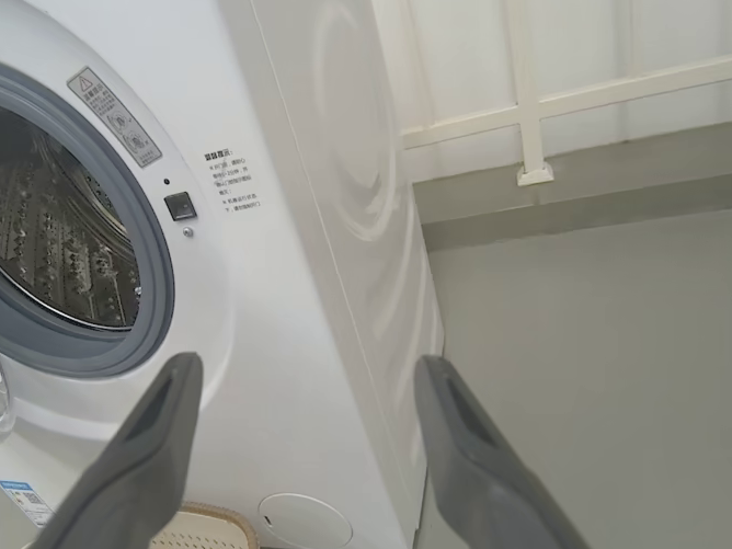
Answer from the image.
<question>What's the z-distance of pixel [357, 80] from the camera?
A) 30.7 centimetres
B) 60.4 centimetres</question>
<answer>B) 60.4 centimetres</answer>
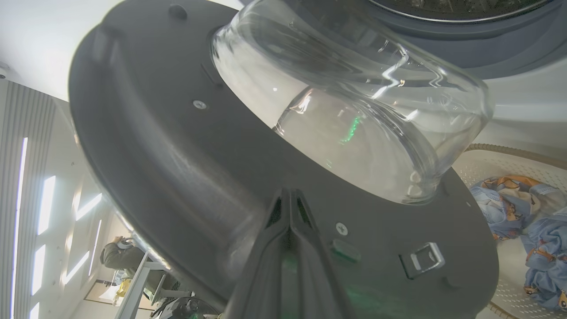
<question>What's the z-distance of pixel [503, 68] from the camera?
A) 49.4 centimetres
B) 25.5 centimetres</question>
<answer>B) 25.5 centimetres</answer>
